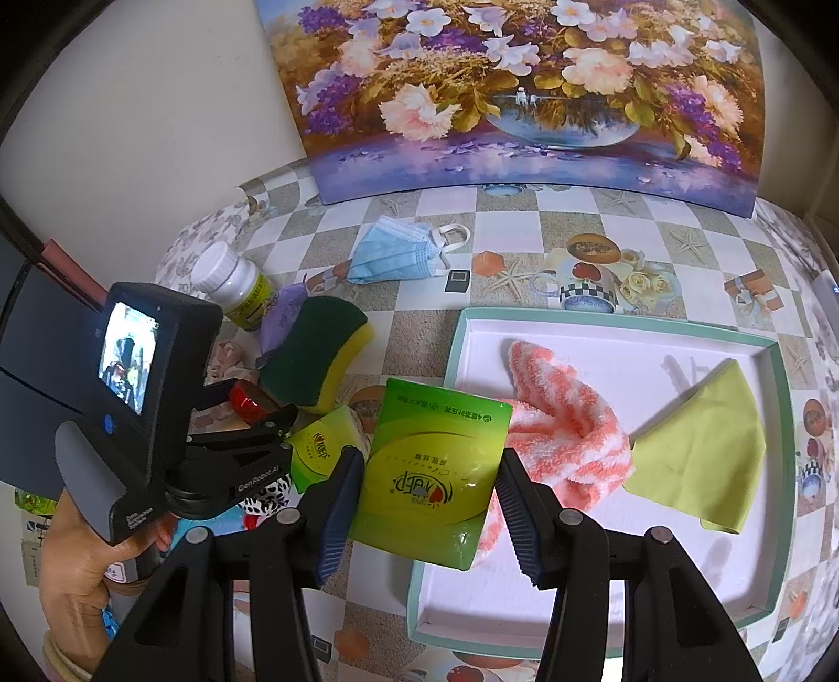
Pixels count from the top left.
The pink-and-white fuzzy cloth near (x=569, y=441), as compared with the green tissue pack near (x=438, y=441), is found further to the right in the image.
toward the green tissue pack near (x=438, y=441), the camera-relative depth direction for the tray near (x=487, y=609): closer
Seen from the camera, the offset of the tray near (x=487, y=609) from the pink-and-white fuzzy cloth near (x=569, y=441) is 3.4 cm to the left, 12.2 cm down and 1.4 cm forward.
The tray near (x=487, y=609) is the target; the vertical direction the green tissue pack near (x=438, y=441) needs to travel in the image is down.
